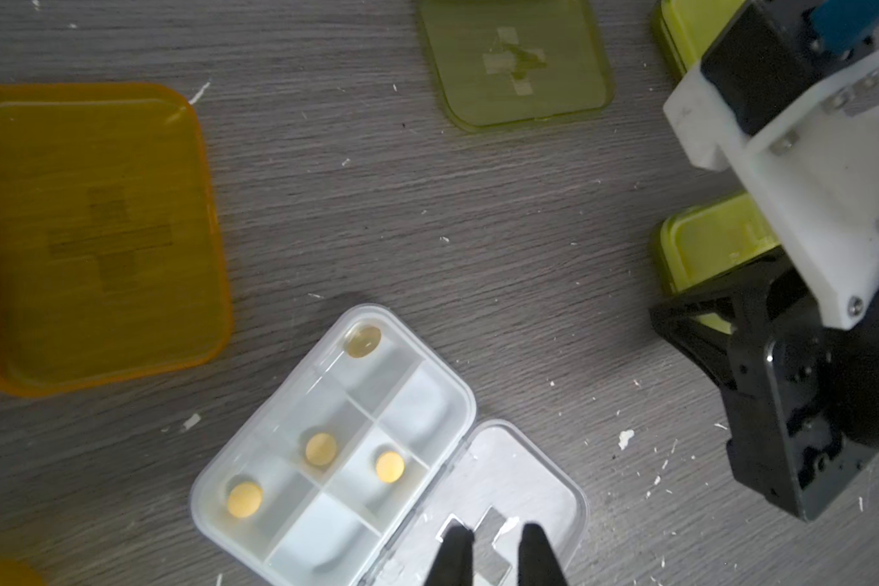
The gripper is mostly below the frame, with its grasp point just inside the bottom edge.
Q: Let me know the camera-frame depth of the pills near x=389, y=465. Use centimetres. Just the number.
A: 17.6
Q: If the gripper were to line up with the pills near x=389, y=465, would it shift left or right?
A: left
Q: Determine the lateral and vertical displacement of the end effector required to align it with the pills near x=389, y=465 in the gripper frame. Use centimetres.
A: left: 3.9, down: 4.5
